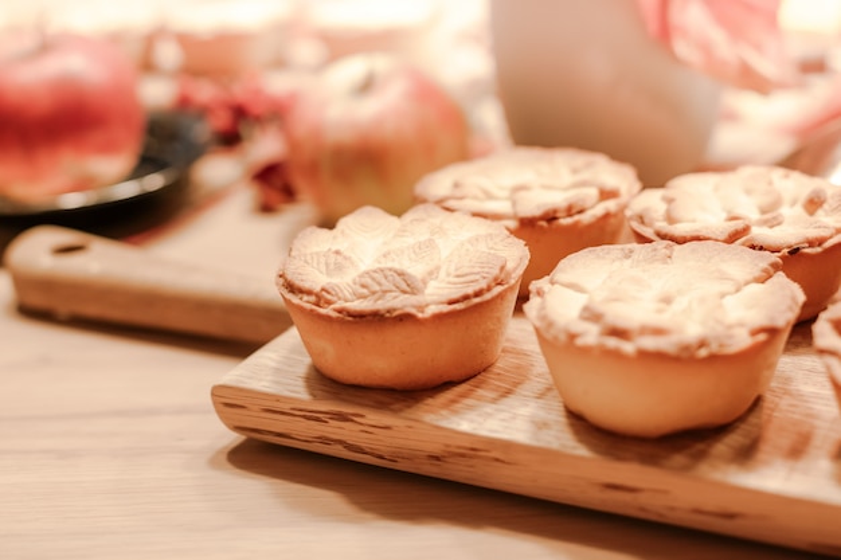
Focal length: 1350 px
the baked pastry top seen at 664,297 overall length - 0.075 m
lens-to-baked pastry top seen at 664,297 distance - 0.366 m
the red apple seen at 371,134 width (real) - 0.075 m
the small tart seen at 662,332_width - 0.068 m
